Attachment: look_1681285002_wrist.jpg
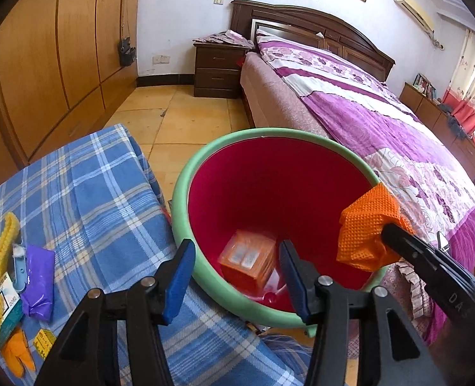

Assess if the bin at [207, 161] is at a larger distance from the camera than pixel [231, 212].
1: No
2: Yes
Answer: 1: No
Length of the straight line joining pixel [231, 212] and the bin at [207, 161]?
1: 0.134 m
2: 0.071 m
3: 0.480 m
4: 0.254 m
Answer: 1: 0.134 m
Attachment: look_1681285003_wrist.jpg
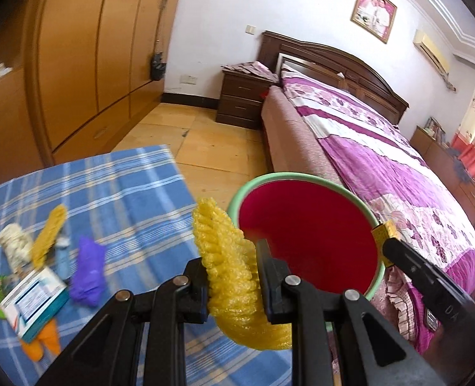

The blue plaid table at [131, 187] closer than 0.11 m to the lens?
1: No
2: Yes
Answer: 1: No
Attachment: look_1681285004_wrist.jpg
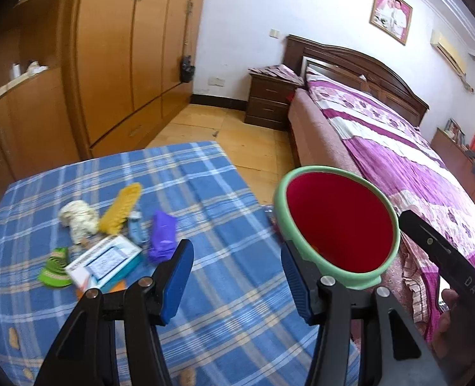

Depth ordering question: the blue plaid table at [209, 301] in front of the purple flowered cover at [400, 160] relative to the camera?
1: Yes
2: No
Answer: 1: Yes
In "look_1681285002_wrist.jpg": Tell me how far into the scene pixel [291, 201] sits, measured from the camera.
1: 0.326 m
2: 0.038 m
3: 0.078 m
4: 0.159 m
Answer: 1: 0.326 m
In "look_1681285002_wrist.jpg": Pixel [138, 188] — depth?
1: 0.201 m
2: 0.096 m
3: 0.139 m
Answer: 1: 0.201 m
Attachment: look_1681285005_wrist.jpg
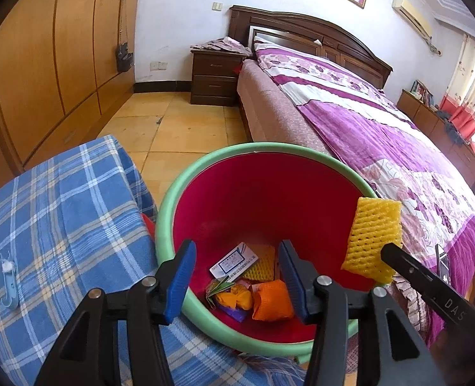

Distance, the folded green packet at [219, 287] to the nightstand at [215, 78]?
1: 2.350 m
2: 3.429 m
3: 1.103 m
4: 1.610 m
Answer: 4: 1.610 m
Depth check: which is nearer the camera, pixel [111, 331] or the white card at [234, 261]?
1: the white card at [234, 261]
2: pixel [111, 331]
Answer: 2: pixel [111, 331]
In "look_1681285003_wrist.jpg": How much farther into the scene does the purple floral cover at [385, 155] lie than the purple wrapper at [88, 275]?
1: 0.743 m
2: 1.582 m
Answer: 1: 0.743 m
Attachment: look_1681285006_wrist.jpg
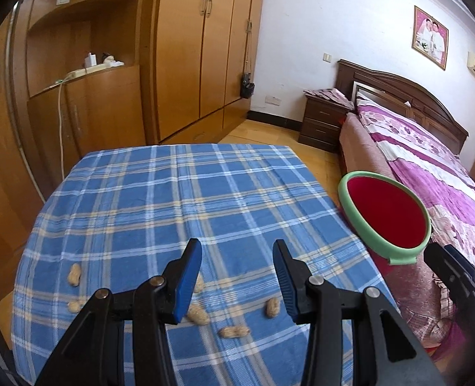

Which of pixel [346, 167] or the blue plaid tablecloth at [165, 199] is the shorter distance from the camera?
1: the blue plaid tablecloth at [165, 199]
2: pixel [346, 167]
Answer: 1: the blue plaid tablecloth at [165, 199]
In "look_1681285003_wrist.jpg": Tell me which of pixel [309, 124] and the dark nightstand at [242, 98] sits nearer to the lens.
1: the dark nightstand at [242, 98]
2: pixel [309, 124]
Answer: 2: pixel [309, 124]
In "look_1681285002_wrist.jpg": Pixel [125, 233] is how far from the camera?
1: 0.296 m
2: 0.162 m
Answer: 2: 0.162 m
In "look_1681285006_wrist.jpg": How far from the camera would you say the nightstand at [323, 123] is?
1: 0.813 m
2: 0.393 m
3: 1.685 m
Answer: 3: 1.685 m
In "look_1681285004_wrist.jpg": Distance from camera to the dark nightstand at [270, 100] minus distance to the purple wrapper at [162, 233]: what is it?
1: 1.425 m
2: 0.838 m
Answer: 1: 1.425 m
